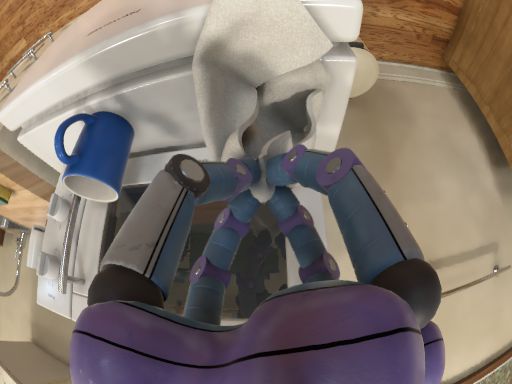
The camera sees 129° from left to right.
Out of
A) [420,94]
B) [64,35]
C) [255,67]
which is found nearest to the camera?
[255,67]

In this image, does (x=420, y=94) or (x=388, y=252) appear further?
(x=420, y=94)

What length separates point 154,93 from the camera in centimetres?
22.1

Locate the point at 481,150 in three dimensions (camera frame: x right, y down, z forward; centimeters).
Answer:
(110.7, -20.4, 70.6)

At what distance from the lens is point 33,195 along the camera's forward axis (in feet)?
1.04

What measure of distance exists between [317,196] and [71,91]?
0.33 meters

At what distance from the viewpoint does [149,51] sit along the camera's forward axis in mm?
174

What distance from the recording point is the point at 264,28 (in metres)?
0.15

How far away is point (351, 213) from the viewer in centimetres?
7.3

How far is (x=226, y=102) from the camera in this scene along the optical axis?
0.20 m

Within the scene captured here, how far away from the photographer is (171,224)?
0.233 ft

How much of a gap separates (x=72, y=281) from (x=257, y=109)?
305 mm

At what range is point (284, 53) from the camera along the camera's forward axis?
172 mm

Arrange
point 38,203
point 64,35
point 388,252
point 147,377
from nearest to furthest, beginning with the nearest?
point 147,377
point 388,252
point 64,35
point 38,203

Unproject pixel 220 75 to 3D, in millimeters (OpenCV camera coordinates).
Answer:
(-32, -105, 185)

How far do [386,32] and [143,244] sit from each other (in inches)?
51.03

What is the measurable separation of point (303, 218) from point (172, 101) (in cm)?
19.5

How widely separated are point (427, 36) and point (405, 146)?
0.71 meters

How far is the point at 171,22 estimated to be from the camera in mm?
151

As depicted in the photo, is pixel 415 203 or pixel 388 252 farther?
pixel 415 203

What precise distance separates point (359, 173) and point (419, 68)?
4.722 feet

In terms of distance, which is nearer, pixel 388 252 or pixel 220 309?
pixel 388 252

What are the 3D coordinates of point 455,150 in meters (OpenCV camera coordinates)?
(0.893, -0.186, 0.727)
